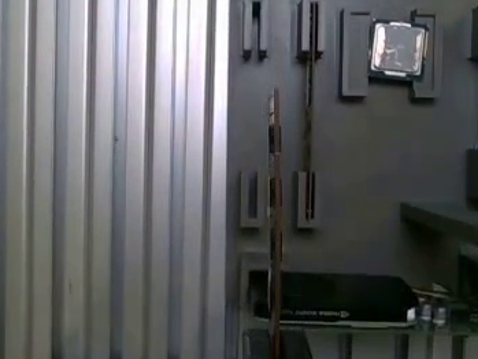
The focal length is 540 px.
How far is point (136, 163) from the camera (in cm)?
36.2
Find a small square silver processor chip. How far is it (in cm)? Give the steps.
Position in the image: (397, 47)
Opposite edges: (396, 78), (400, 22)
Apparent size = √((400 - 396)² + (78 - 22)²) = 56 px
True size ≈ 3.5 cm
Depth = focal length × true size / apparent size = 540 × 3.5 / 56 = 33.8 cm
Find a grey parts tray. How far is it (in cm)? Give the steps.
Position in the image: (392, 140)
Opposite edges: (227, 139), (476, 144)
Apparent size = √((476 - 227)² + (144 - 139)²) = 249 px
True size ≈ 16.6 cm
Depth = focal length × true size / apparent size = 540 × 16.6 / 249 = 36.0 cm
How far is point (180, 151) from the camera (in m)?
0.362
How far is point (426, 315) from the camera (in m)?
0.299
